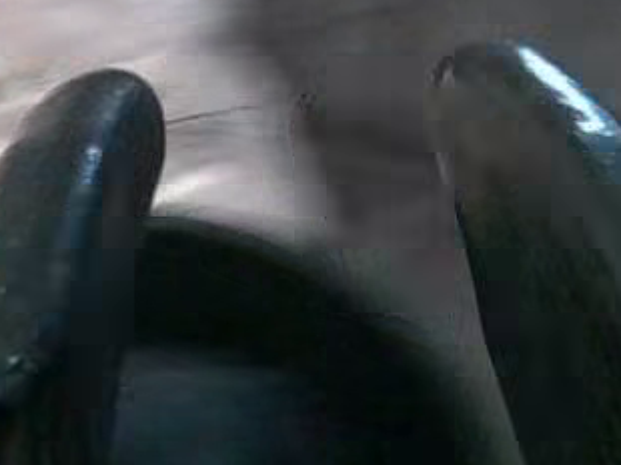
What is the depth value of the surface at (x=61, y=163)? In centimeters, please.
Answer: 7 cm
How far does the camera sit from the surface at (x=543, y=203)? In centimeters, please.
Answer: 8 cm
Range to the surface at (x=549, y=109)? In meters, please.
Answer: 0.08 m
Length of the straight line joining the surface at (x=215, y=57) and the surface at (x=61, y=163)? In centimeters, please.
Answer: 72 cm
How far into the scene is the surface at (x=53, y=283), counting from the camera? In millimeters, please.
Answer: 60 mm
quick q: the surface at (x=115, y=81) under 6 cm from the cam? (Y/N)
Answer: N
